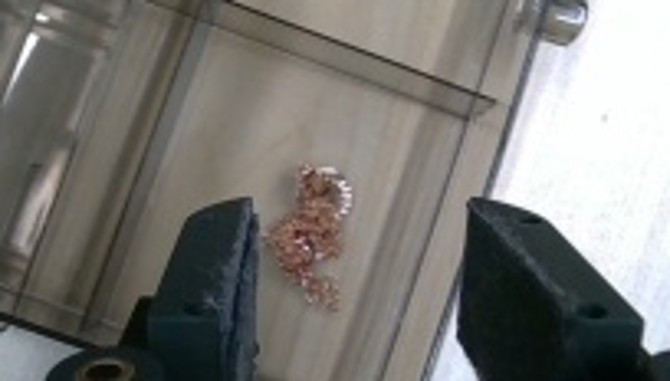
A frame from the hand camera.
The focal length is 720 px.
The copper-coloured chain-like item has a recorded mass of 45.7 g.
Estimate depth: the surface at (655, 149). (Unit: inches)
Around 6.7 in
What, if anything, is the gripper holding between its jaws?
Nothing
Along the viewing direction, how far away is the organizer box at pixel (146, 67)? (Unit: inches)
Around 6.4 in
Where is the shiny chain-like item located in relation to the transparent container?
The shiny chain-like item is inside a compartment of the transparent container.
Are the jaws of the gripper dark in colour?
Yes, the jaws of the gripper are dark in colour.
What's the range from the camera to the surface at (579, 133)? (Unit: inches)
Around 6.7 in
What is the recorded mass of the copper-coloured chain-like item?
45.7 g
